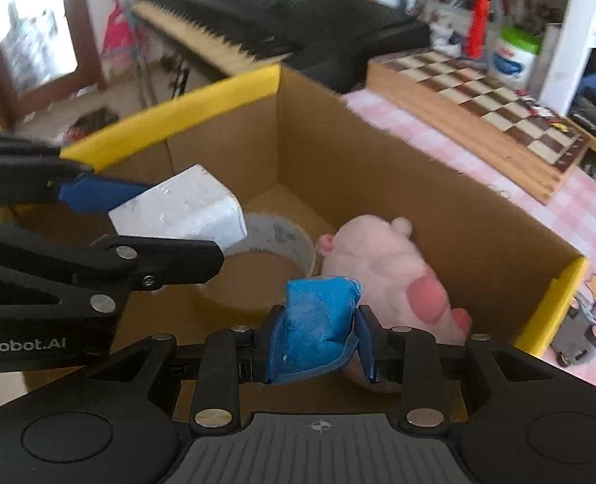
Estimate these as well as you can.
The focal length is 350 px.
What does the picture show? Two black grippers, one holding a blue item and the other a white block, are over a cardboard box with a pink plush toy and a roll of tape inside.
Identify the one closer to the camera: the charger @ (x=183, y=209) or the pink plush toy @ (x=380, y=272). the charger
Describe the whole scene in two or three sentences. An open cardboard box with yellow edges holds a pink plush toy and a roll of tape, while two black grippers hold a blue item and a white block above it. A chessboard sits beside the box on a pink and white checked cloth. A piano-style keyboard stands in the background.
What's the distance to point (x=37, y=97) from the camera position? 186.8 cm
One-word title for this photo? Grippers
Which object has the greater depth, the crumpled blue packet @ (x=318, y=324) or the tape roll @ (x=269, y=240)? the tape roll
